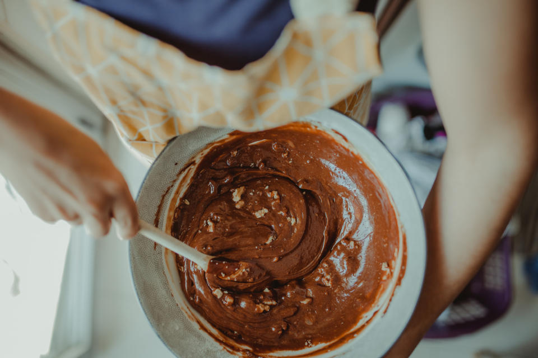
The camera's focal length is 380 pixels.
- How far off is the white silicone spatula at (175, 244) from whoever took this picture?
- 33.7 centimetres
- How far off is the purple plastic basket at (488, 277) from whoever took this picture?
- 67.4 centimetres
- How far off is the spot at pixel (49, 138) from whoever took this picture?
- 26.5 centimetres
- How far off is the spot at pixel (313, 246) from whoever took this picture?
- 39.6 centimetres
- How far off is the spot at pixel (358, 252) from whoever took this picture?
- 39.3 centimetres
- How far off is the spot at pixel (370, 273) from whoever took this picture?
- 38.5 centimetres
